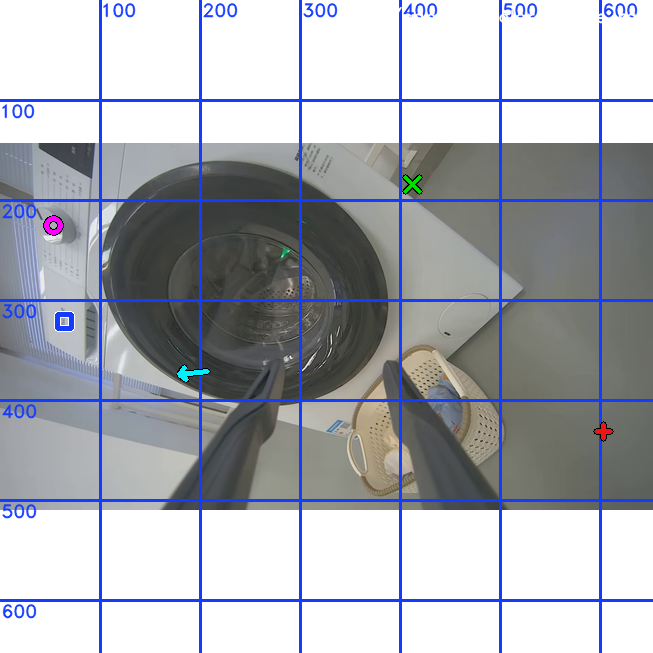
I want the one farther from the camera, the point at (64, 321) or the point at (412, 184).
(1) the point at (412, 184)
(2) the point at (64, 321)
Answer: 1
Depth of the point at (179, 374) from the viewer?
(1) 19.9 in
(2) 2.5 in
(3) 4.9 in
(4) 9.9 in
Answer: 1
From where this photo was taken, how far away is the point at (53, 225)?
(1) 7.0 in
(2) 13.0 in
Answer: 2
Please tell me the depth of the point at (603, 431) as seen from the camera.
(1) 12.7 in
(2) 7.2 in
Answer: 1
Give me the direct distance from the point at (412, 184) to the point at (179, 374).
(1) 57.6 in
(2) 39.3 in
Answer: 2
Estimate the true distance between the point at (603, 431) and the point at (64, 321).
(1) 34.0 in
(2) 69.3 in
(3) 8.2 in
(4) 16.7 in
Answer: 1
